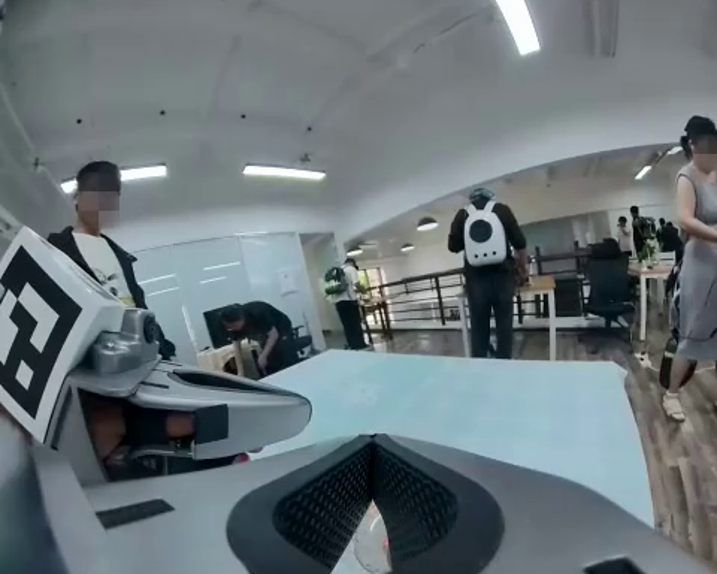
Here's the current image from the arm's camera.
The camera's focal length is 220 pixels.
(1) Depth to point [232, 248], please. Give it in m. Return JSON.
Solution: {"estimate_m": 3.29}
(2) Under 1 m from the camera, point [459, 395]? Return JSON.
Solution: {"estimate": true}
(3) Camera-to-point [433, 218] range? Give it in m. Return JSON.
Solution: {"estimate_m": 4.82}
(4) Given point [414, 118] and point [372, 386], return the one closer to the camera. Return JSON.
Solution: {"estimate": "point [372, 386]"}
